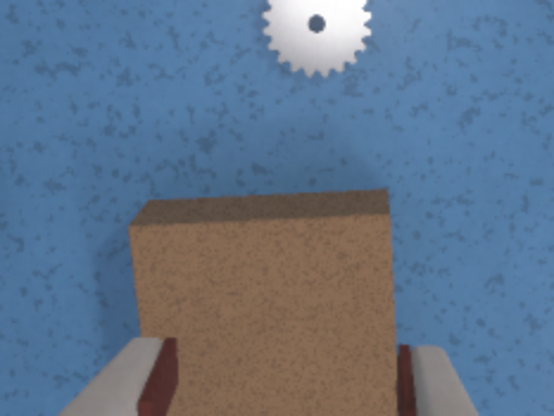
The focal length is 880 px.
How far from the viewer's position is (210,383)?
44.4cm

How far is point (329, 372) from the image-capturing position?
17.18 inches

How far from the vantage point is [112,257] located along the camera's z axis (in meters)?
0.474

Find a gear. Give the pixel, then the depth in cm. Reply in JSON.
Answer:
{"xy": [310, 3], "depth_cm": 41.3}

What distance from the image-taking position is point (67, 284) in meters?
0.481

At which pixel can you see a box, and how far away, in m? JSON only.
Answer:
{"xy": [272, 333], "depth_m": 0.433}
